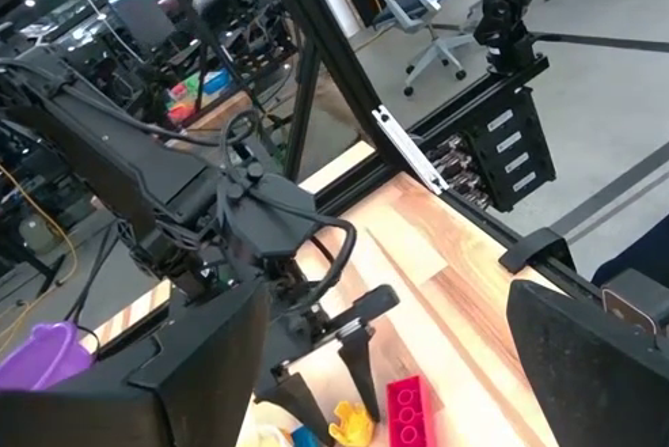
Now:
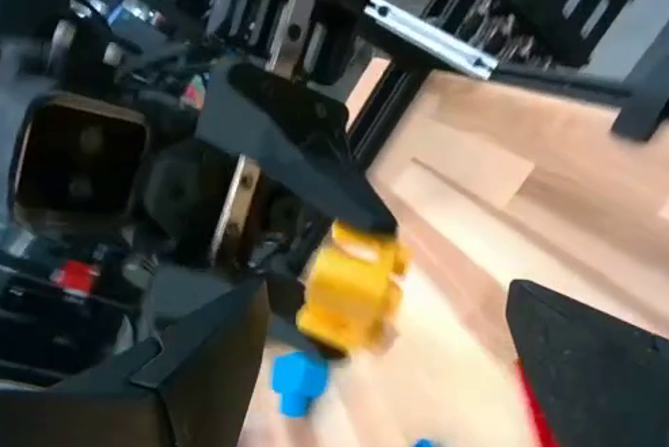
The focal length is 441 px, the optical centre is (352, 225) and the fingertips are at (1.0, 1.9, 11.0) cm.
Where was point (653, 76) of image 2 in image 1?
[531, 236]
